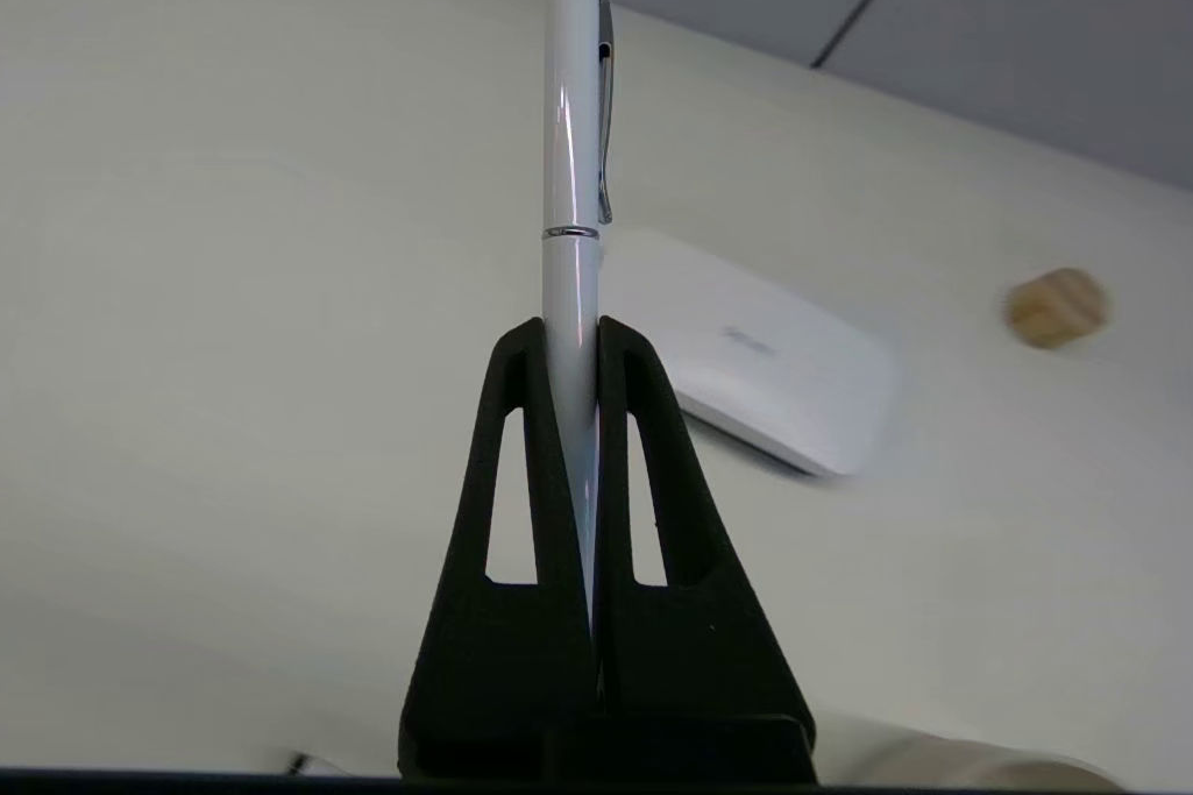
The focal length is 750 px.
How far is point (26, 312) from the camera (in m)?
0.307
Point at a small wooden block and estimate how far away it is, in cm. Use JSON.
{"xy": [1057, 305], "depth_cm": 34.1}
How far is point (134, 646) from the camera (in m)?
0.273
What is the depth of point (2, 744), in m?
0.258
